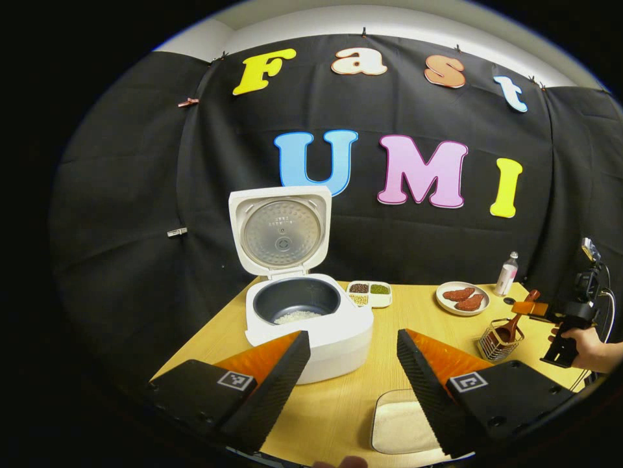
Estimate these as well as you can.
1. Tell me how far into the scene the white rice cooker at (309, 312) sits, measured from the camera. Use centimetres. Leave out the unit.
53.6
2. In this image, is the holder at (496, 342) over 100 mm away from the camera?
yes
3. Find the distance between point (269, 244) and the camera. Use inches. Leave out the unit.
20.0
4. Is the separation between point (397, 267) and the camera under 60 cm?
no
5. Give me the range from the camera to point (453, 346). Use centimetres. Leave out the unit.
36.2
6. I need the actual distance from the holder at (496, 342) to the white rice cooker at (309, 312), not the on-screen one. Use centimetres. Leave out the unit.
49.2
